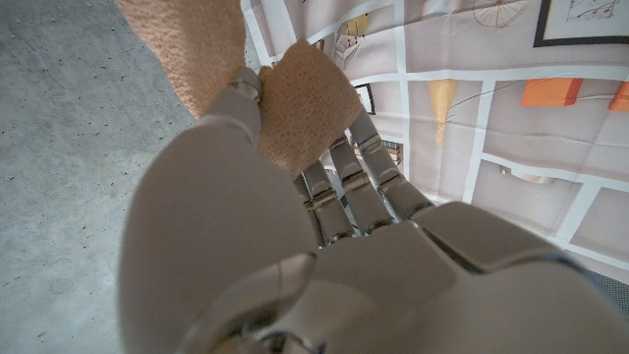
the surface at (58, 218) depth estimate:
60.1cm.
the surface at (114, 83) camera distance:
61.6cm.
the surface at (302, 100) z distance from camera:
11.9cm.
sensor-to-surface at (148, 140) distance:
71.2cm.
